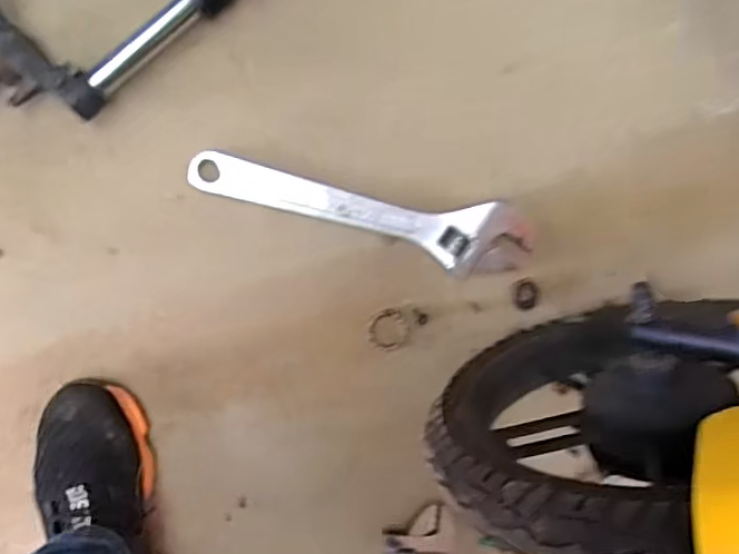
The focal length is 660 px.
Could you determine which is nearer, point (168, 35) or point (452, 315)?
point (168, 35)

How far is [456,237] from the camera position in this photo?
69.5cm

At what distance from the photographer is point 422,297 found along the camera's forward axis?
27.68 inches

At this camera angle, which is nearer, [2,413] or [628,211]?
[2,413]

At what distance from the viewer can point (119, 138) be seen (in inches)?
25.38

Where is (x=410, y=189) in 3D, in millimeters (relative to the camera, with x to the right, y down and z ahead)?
(45, -97, 731)

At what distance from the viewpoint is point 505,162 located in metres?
0.735

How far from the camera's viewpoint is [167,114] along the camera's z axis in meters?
0.648

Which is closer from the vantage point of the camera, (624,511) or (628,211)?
(624,511)

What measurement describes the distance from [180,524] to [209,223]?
0.313 metres

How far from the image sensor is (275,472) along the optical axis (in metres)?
0.703

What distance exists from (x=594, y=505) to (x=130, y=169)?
0.511 m

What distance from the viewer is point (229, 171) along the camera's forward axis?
666 millimetres

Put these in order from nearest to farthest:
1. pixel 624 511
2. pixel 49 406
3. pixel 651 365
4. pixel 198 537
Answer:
1. pixel 624 511
2. pixel 651 365
3. pixel 49 406
4. pixel 198 537

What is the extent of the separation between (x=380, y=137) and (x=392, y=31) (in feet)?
0.356

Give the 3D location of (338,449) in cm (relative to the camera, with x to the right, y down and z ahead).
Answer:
(-3.3, 18.6, 71.0)

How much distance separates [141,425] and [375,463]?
0.246 m

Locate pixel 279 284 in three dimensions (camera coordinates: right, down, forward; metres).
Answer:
(-0.093, 0.008, 0.684)

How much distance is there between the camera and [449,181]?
0.733 m

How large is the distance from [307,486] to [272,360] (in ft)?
0.468

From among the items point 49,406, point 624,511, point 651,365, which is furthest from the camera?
point 49,406

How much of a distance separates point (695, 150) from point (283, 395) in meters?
0.501

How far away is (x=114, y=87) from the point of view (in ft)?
2.048
